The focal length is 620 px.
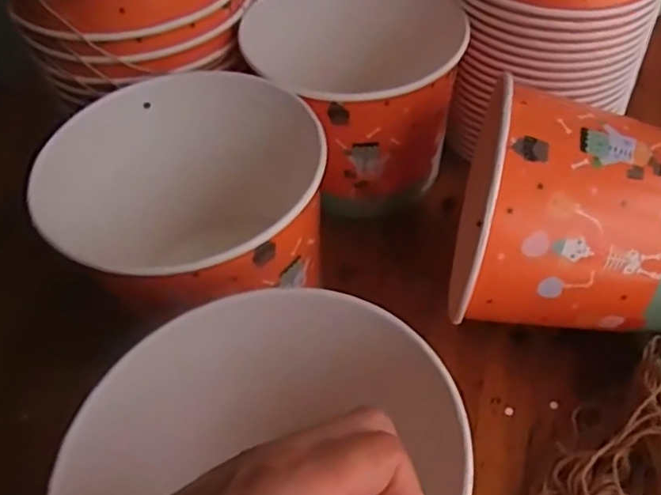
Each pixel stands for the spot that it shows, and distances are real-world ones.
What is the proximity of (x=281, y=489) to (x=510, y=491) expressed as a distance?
0.221 m

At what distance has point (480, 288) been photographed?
0.352m

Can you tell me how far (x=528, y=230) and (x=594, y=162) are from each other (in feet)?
0.177

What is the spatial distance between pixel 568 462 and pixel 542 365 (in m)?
0.076

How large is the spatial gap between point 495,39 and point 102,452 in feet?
1.199

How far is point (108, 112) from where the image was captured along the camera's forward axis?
0.424 m

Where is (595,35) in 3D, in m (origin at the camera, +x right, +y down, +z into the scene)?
(0.190, -0.152, 0.423)

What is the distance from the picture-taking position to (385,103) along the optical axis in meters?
0.414

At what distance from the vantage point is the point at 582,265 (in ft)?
1.093

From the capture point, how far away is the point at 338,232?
1.632 feet

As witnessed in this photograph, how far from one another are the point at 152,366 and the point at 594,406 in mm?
269

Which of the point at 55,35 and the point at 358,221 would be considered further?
the point at 358,221

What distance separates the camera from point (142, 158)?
1.435 feet

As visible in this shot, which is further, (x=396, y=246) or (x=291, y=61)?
(x=396, y=246)

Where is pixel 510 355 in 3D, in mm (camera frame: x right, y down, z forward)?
(126, 75, 421)

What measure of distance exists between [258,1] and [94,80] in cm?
12.7

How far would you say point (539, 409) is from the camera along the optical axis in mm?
392

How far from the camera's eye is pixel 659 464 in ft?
1.050

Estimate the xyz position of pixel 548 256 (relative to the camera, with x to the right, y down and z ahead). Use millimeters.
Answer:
(122, 5, 332)

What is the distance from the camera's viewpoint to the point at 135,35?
0.432 meters

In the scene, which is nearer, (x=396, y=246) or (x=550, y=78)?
(x=550, y=78)
